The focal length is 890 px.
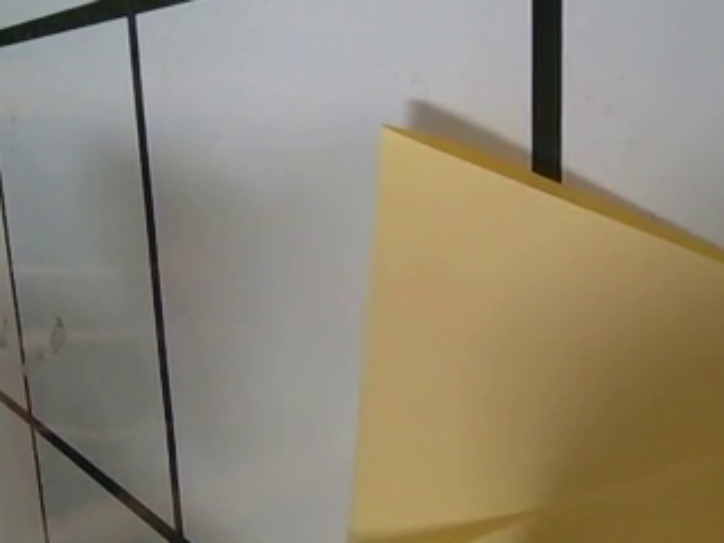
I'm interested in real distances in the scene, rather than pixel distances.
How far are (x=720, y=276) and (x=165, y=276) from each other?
11.6 centimetres

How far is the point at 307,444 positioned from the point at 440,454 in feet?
0.112

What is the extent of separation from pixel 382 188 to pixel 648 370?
40 mm

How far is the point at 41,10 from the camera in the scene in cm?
20.2

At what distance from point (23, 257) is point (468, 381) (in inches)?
6.97

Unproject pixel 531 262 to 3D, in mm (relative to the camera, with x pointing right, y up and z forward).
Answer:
(16, 1, 86)

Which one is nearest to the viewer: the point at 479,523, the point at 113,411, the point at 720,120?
the point at 720,120

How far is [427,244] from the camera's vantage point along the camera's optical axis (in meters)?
0.098

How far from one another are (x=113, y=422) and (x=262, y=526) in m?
0.066

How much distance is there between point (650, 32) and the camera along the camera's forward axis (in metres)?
0.072

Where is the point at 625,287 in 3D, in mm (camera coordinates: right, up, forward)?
(23, -1, 76)

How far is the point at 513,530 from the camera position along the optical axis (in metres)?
0.091

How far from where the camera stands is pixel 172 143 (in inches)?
6.12

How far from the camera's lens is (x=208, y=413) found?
0.521 feet

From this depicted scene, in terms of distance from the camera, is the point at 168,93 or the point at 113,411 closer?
the point at 168,93

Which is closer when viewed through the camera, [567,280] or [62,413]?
[567,280]

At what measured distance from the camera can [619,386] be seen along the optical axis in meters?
0.078

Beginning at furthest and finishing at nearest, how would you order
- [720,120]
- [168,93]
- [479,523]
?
[168,93] > [479,523] > [720,120]

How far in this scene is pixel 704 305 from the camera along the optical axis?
0.230ft

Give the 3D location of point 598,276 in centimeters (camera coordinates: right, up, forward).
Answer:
(2.1, 0.0, 7.9)

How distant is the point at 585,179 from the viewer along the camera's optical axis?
80 mm

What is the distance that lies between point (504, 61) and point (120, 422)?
0.456ft

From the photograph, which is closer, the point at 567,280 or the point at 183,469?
the point at 567,280
